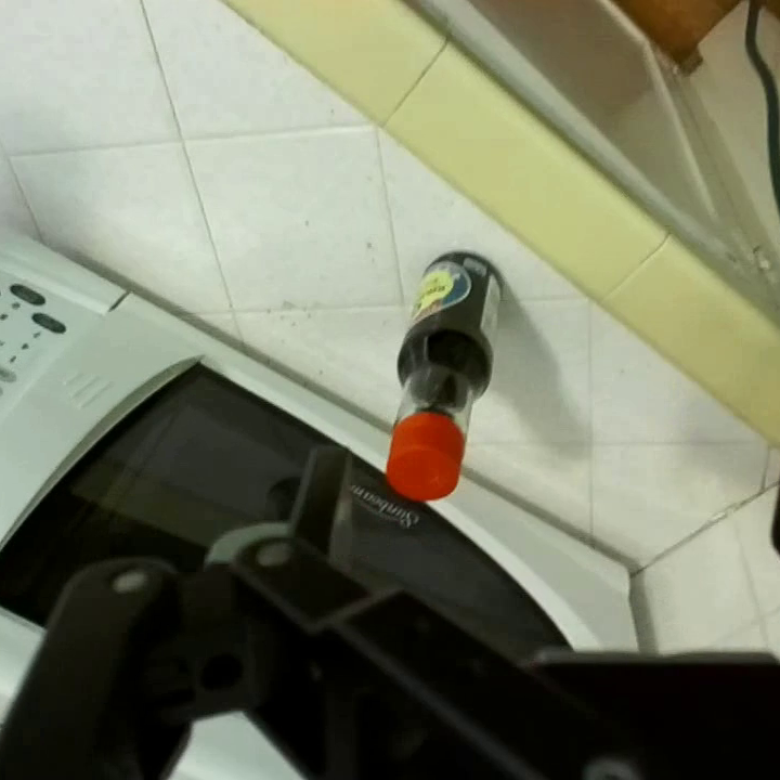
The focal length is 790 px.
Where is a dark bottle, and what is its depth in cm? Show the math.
Location: (444, 353)
Endpoints: (398, 363), (484, 389)
Size in the image = √((484 - 398)² + (389 - 363)²) = 90 px
True size ≈ 4.3 cm
Distance = focal length × true size / size in the image = 790 × 4.3 / 90 = 37.7 cm
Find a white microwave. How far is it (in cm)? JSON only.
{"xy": [30, 431], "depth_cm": 35.2}
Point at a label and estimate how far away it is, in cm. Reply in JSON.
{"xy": [444, 288], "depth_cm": 41.8}
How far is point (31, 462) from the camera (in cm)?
34.6
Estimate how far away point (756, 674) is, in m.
0.094
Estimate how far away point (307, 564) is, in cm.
11.4
